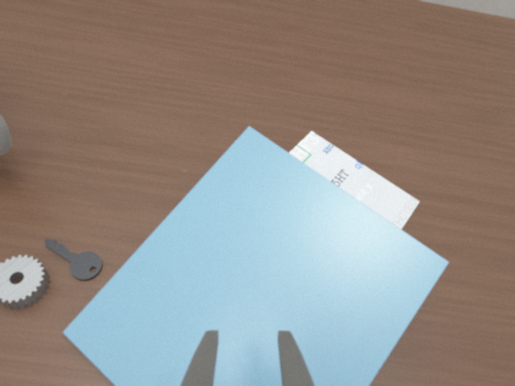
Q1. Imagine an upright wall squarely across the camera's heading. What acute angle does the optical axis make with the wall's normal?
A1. 55 deg

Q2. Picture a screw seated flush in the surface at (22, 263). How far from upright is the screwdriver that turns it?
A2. 0 deg

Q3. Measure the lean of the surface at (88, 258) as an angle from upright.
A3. 90 deg

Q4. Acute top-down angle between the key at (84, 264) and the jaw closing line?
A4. 21 deg

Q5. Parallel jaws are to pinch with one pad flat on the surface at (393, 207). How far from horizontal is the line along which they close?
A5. 90 deg

